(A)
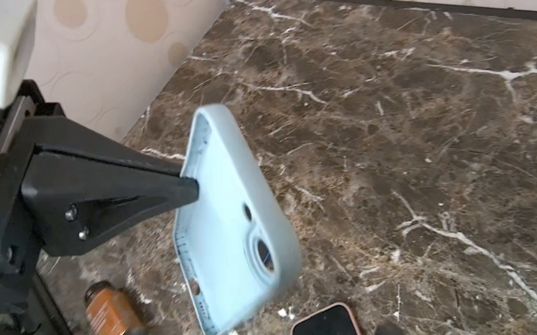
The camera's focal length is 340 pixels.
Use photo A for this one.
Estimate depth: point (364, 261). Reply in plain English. It's 15.9 in away.
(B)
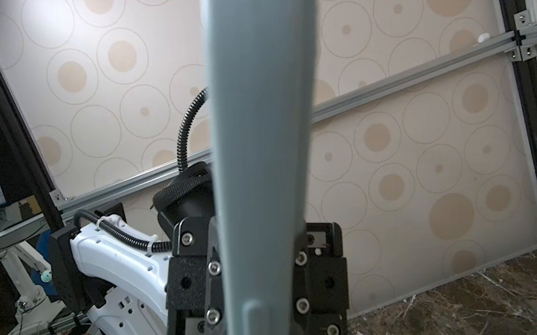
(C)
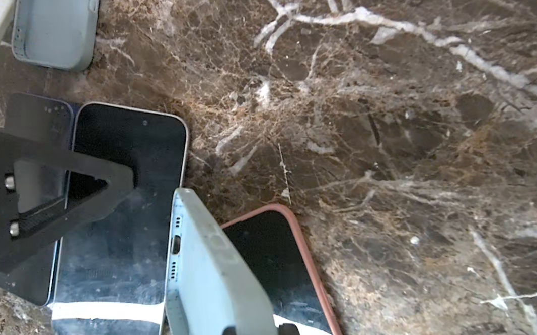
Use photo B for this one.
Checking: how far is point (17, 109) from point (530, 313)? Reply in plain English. The distance is about 40.6 in.
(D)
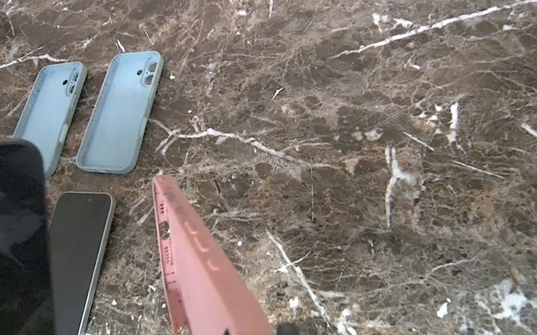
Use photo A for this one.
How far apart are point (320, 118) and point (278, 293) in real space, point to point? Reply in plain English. Just about 16.1 in.
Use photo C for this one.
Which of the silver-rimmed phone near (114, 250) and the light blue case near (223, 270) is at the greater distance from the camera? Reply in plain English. The silver-rimmed phone is the farther one.
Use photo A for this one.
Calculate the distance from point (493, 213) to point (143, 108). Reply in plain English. About 28.1 in.
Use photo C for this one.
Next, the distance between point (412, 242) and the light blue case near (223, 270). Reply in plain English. Best guess: 4.8 in.
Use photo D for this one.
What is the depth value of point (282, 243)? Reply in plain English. 12.1 in or so.
